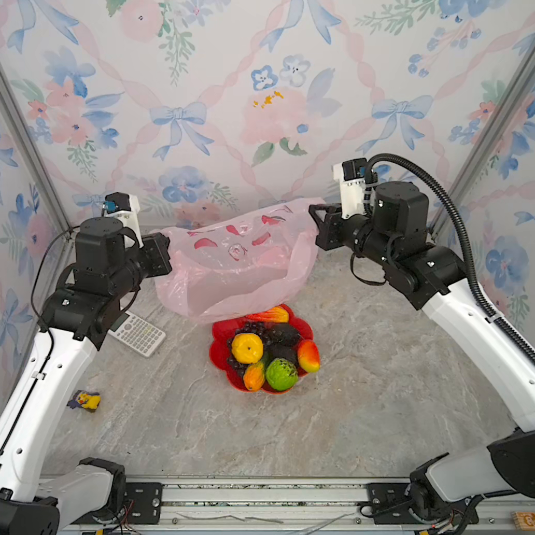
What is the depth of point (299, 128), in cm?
102.8
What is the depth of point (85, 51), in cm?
87.6
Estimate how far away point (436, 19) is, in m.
0.832
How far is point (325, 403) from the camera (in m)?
0.893
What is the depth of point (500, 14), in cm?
81.9
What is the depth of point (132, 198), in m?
0.639
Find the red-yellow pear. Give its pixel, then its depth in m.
(308, 354), 0.880 m
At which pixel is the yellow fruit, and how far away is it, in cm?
(247, 348), 86.6 cm
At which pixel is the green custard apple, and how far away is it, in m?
(280, 374), 0.830 m
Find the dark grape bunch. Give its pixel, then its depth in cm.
(260, 328), 97.3 cm
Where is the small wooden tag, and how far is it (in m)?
(524, 520), 0.732 m
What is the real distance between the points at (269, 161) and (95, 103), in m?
0.481
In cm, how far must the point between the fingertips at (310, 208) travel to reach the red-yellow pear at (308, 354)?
34.3
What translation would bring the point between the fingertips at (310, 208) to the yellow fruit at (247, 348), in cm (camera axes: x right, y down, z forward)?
-11.2, 29.1, 13.5
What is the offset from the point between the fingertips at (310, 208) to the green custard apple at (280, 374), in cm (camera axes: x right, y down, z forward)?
-4.3, 33.9, 9.8
